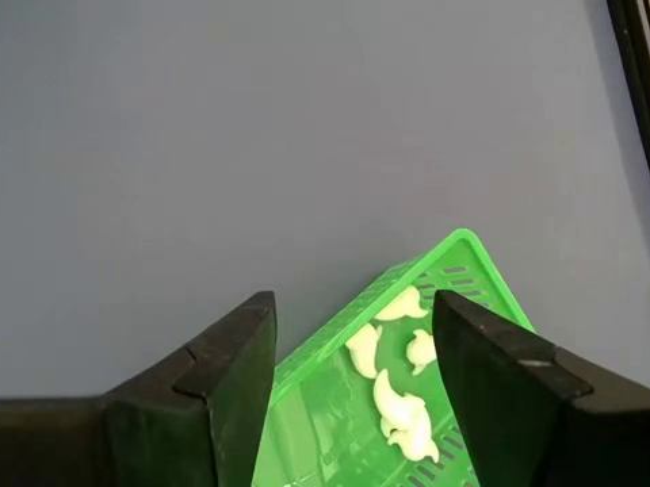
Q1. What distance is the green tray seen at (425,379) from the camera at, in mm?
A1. 238 mm.

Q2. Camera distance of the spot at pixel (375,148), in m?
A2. 0.24 m.

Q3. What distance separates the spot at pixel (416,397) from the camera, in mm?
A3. 234 mm.

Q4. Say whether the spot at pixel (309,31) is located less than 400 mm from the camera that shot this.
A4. Yes.

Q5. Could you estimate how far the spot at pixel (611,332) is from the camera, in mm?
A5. 302 mm.

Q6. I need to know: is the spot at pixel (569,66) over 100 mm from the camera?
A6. Yes.

